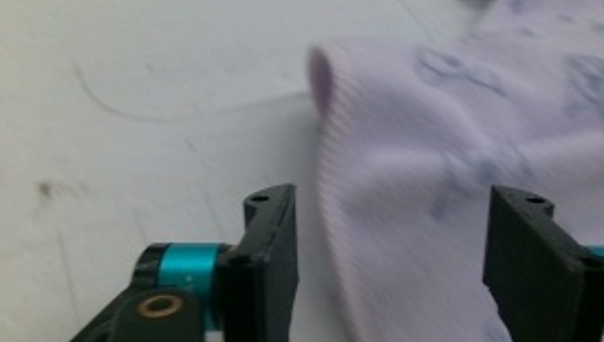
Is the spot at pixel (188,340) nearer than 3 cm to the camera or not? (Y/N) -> N.
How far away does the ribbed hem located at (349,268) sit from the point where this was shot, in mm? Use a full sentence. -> Relative to the camera, the ribbed hem located at (349,268) sits at a depth of 110 mm.
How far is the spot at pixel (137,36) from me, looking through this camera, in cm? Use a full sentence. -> The spot at pixel (137,36) has a depth from the camera of 18.9 cm.
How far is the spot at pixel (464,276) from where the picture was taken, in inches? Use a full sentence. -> Measured from the camera, the spot at pixel (464,276) is 4.7 in away.
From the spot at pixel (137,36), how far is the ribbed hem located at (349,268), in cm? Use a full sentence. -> The spot at pixel (137,36) and the ribbed hem located at (349,268) sit about 12.9 cm from each other.
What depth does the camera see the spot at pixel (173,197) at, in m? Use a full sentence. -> From the viewpoint of this photo, the spot at pixel (173,197) is 0.144 m away.
